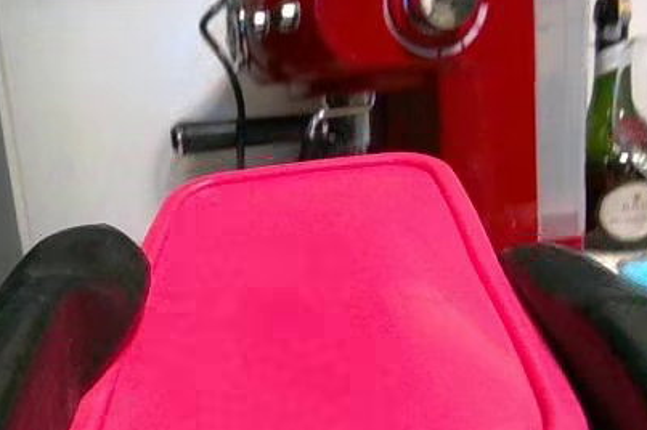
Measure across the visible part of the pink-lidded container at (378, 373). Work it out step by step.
Physical span ≈ 5.6 cm
Edge pixels: (104, 377), (561, 372)
Span in pixels = √((561 − 104)² + (377 − 372)²) = 457 px
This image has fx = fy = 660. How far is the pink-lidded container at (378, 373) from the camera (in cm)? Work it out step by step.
Depth = focal length × physical span ÷ span in pixels = 660 × 5.6 ÷ 457 = 8.1 cm
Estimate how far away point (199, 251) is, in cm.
12.0
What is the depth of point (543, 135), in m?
0.47
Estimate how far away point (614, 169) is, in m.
0.57
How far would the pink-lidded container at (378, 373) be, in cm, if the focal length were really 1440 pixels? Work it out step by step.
Depth = focal length × physical span ÷ span in pixels = 1440 × 5.6 ÷ 457 = 17.6 cm
